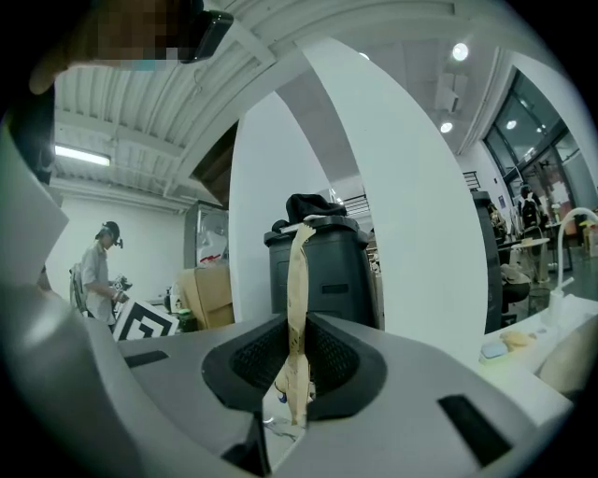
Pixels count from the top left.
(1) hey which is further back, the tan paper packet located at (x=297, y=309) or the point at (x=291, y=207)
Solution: The point at (x=291, y=207) sits farther back.
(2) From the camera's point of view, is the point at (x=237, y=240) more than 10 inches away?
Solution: yes
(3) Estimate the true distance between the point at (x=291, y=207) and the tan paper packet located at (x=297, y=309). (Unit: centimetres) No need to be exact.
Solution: Approximately 73 centimetres.
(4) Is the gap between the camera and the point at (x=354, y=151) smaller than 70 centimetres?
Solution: yes
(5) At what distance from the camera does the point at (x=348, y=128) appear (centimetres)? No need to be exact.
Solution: Its depth is about 29 centimetres.
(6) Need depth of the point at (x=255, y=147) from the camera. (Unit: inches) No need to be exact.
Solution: 44 inches from the camera.
